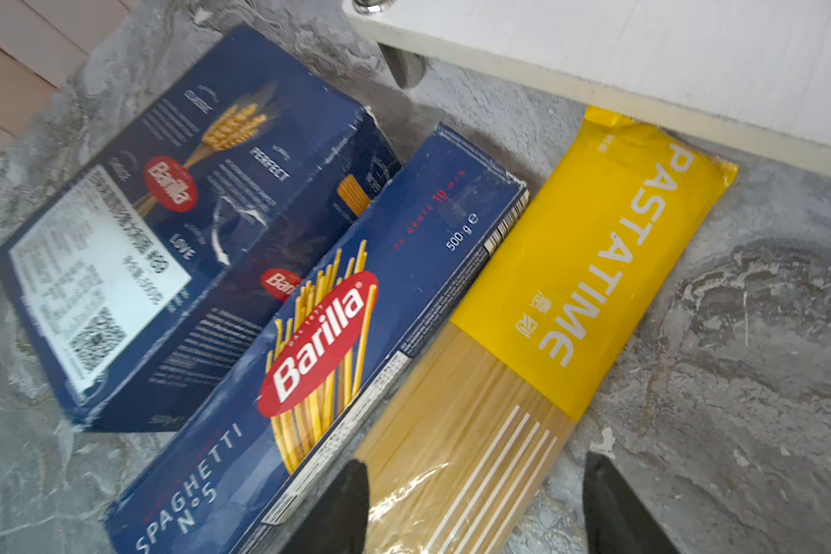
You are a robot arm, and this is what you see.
Pushing the blue Barilla spaghetti pack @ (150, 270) rightward: does that bring it nearer the image centre? Yes
For a person standing where the camera is and facing the same way, which hand, left or right, is farther from the blue Barilla spaghetti pack? Right
